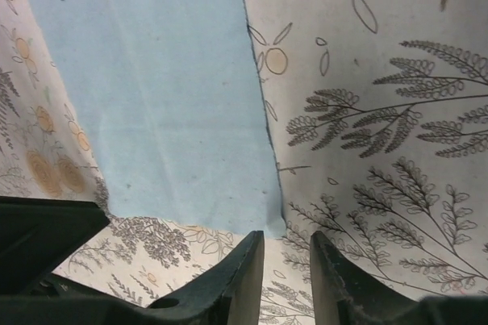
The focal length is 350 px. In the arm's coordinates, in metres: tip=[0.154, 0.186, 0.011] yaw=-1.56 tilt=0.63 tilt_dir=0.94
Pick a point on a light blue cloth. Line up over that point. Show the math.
Light blue cloth: at (152, 54)
Where the gripper would land: (295, 228)
Gap right in the picture ~ -0.071 m
Gap up in the picture ~ 0.068 m
Picture right, in the arm's axes = (cos(yaw), sin(yaw)) = (cos(-1.56), sin(-1.56)) = (0.011, -1.000)
Picture up, in the arm's axes = (-sin(yaw), cos(yaw)) = (1.000, 0.011)
Move = gap right * picture right + gap up * picture up = -0.071 * (0.011, -1.000) + 0.068 * (1.000, 0.011) = (0.067, 0.072) m
Goal = tip + move = (0.154, 0.186) + (0.067, 0.072) = (0.221, 0.258) m
Length of the move = sqrt(0.067**2 + 0.072**2) = 0.098 m
Lined up before moving (within 0.02 m)? 0.098 >= 0.02, so no
